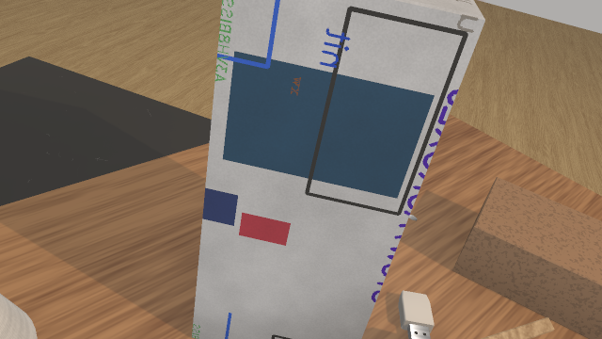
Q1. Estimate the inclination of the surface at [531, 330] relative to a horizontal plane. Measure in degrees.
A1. 26

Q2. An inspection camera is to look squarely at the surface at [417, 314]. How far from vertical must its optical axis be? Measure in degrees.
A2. 0

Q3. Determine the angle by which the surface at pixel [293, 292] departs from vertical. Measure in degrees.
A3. 0

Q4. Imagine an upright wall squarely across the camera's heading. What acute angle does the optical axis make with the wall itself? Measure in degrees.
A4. 56

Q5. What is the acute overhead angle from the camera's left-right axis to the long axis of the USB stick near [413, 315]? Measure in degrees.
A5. 86

